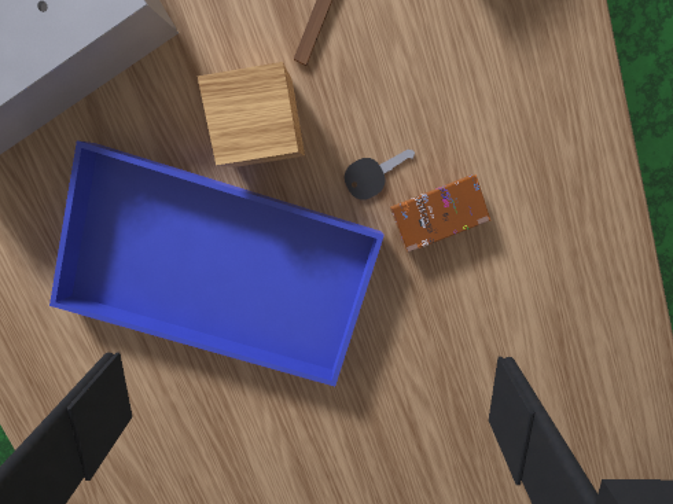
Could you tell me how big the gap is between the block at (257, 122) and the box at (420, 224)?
71 mm
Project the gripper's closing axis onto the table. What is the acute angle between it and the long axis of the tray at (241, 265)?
16 degrees
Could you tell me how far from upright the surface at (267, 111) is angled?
90 degrees
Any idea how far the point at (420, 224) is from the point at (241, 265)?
135 mm
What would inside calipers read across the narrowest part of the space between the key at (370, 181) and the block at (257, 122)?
31 mm
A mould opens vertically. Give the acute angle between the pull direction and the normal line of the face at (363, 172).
0 degrees
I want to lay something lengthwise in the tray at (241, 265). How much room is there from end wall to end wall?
204 mm
